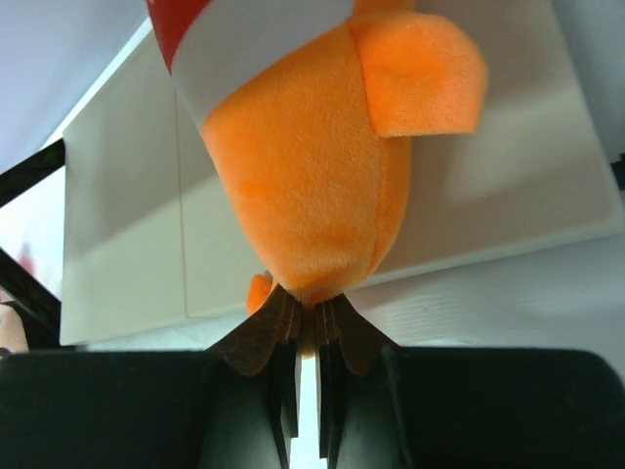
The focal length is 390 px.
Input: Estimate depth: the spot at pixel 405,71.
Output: 10.3 centimetres
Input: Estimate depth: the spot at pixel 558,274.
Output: 14.2 centimetres
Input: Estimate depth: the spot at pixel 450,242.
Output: 14.2 centimetres
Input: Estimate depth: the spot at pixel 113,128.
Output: 35.4 centimetres
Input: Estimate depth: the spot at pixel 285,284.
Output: 12.0 centimetres
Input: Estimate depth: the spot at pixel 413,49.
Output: 10.1 centimetres
